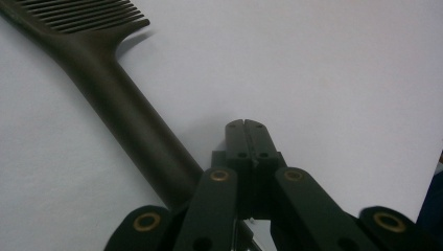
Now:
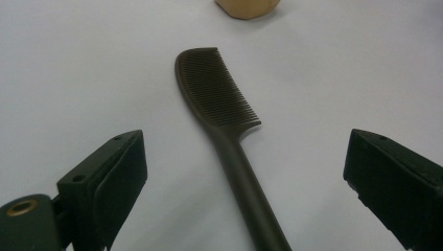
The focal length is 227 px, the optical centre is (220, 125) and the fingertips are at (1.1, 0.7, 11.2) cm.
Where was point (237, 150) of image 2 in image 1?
[114, 72]
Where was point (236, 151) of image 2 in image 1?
[112, 74]
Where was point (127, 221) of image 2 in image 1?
out of view
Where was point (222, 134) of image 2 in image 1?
[78, 48]
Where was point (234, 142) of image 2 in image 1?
[106, 61]
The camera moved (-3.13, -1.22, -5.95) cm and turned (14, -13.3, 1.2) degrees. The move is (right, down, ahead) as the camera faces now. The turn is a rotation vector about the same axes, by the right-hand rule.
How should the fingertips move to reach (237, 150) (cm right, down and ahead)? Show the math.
Same point in image 1: (114, 72)
Lens distortion: small
Corrected for the turn = (114, 72) rotated by (-14, 13.3, -1.2) degrees = (174, 132)
Shift in x = 174 − 237 = -63 px
Pixels from centre = 174 − 220 = -46 px
Depth = (focal length × move right − pixels from centre × move ahead) / shift = (227 × (-3.13) − (-46) × (-5.95)) / (-63) = (-710.51 − 273.7) / (-63) = -984.21 / (-63) = 15.6 cm
Right of the camera = (x − centre x) × depth / focal length = (237 − 220) × 15.6 / 227 = 1.2 cm
Down from the camera = (y − centre y) × depth / focal length = (150 − 125) × 15.6 / 227 = 1.7 cm
Offset = (right, down, depth) − fingertips = (1.2, 1.7, 15.6) − (1.1, 0.7, 11.2) = (0.1, 1.0, 4.4) cm
Between the fingers? no
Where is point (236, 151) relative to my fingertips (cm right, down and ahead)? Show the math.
Same point in image 1: (112, 74)
Lens distortion: small
Corrected for the turn = (112, 74) rotated by (-14, 13.3, -1.2) degrees = (173, 134)
Shift in x = 173 − 236 = -63 px
Pixels from centre = 173 − 220 = -47 px
Depth = (focal length × move right − pixels from centre × move ahead) / shift = (227 × (-3.13) − (-47) × (-5.95)) / (-63) = (-710.51 − 279.65) / (-63) = -990.16 / (-63) = 15.7 cm
Right of the camera = (x − centre x) × depth / focal length = (236 − 220) × 15.7 / 227 = 1.1 cm
Down from the camera = (y − centre y) × depth / focal length = (151 − 125) × 15.7 / 227 = 1.8 cm
Offset = (right, down, depth) − fingertips = (1.1, 1.8, 15.7) − (1.1, 0.7, 11.2) = (0.0, 1.1, 4.5) cm
Between the fingers? no
